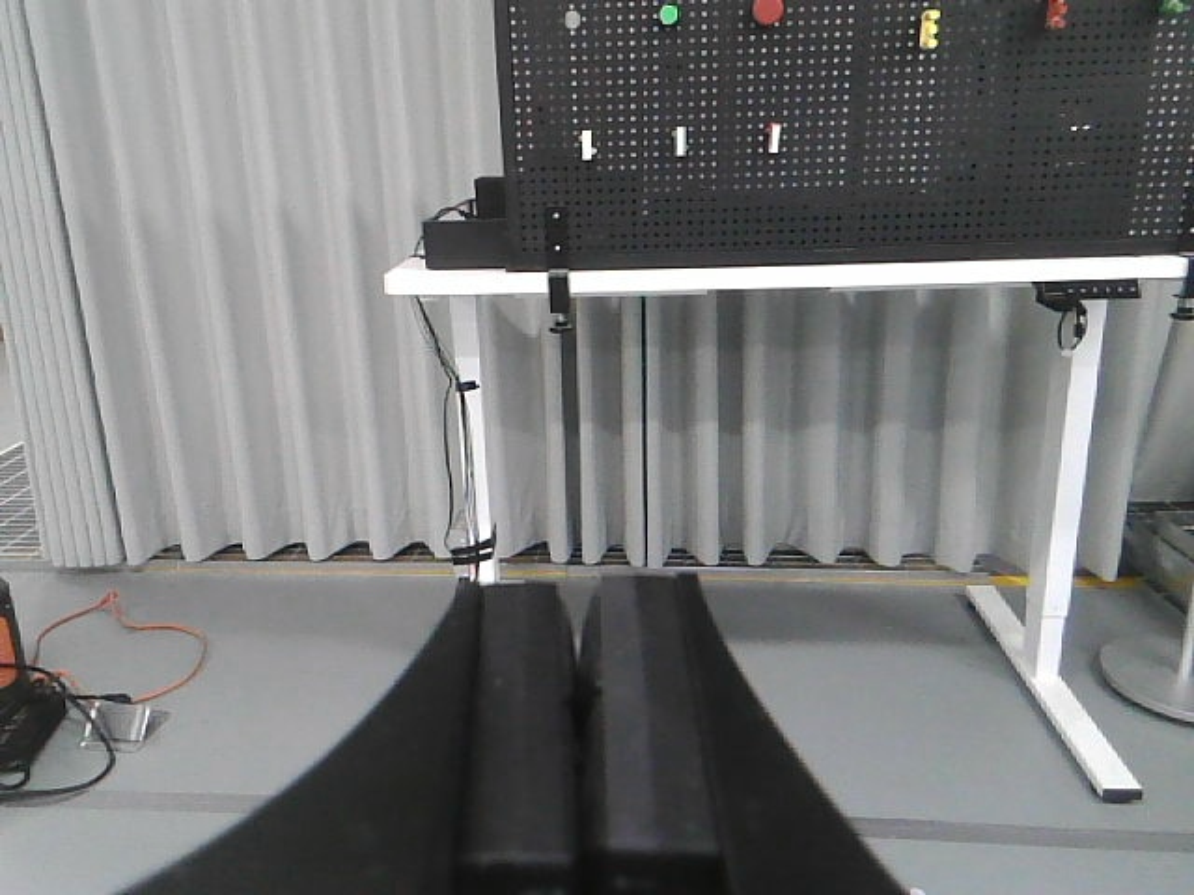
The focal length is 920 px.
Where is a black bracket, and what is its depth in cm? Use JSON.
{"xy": [556, 215], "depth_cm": 129.6}
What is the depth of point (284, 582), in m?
2.216
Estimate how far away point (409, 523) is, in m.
2.293
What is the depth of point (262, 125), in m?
1.971
